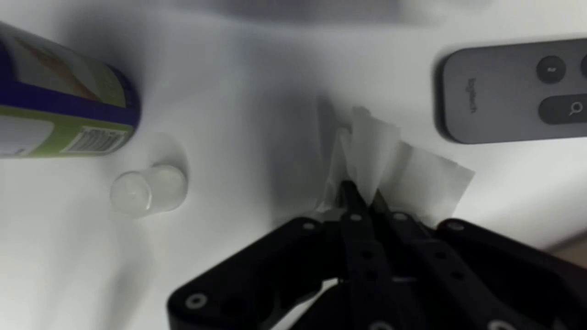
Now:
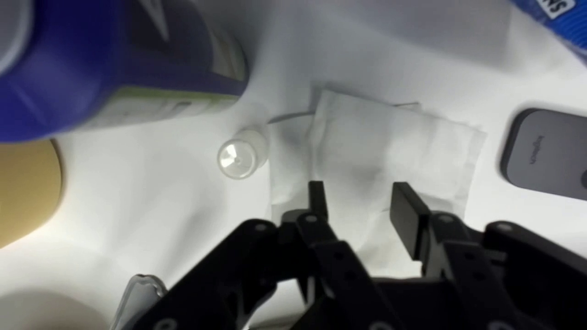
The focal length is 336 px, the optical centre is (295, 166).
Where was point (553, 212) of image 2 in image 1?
[525, 162]
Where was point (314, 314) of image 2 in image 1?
on the gripper
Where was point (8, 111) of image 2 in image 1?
out of view
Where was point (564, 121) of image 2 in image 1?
[491, 55]
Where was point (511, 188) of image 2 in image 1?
[463, 147]
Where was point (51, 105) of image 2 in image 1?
out of view
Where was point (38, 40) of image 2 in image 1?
moved
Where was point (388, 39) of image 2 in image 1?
[274, 29]
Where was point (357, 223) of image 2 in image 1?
hidden
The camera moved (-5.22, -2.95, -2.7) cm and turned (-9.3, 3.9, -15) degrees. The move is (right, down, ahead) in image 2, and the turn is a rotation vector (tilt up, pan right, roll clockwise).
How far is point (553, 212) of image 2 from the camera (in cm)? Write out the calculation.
Same point in image 1: (525, 162)
Lens distortion: small
With the camera's turn undone = (525, 162) rotated by (9.3, -3.9, 15) degrees = (494, 164)
Parallax in x = 494 - 553 = -59 px
Pixels from centre = 494 - 295 = 199 px
Depth = (focal length * move right - pixels from centre * move ahead) / parallax = (336 * (-5.22) - 199 * (-2.7)) / (-59) = (-1753.92 - (-537.3)) / (-59) = -1216.62 / (-59) = 20.6 cm
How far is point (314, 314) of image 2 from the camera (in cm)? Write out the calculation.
Same point in image 1: it moves with the camera, so can't triangulate
Estimated depth ~ 8.4 cm
